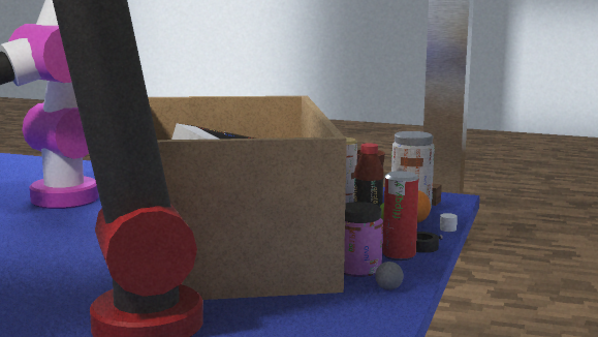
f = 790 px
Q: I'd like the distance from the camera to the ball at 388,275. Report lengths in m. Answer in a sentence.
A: Its depth is about 1.10 m.
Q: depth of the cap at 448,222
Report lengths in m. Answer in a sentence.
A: The depth is 1.38 m.
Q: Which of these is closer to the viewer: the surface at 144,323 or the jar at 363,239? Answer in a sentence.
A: The closer one is the surface at 144,323.
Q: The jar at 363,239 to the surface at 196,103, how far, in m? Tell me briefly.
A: Straight line: 0.44 m.
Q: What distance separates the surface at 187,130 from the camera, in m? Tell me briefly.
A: 1.25 m.
